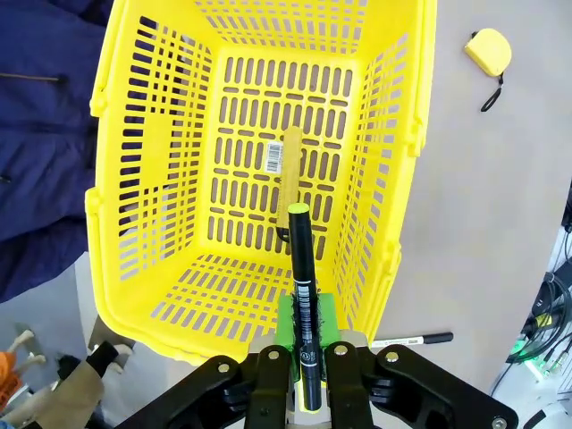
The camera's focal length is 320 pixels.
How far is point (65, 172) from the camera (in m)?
0.346
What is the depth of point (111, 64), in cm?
22.4
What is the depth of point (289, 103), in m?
0.384
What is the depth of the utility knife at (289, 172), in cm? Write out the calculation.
Actual span ≈ 14.4 cm
Endpoints: (285, 241), (292, 126)
Span in the image = √((292 - 285)² + (241 - 126)²) = 115 px
Depth = focal length × actual span / span in the image = 320 × 14.4 / 115 = 40.1 cm
